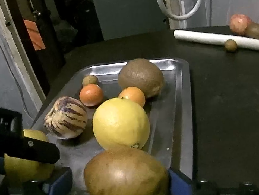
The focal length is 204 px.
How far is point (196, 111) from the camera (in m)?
0.242
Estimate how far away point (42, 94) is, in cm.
100.4
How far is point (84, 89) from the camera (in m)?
0.288
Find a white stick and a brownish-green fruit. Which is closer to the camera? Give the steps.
White stick: at (213, 38), depth ≈ 37.3 cm
Brownish-green fruit: at (126, 182), depth ≈ 11.4 cm
Depths: 11.4 < 37.3
Answer: brownish-green fruit
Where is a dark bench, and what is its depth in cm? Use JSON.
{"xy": [253, 111], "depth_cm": 21.6}
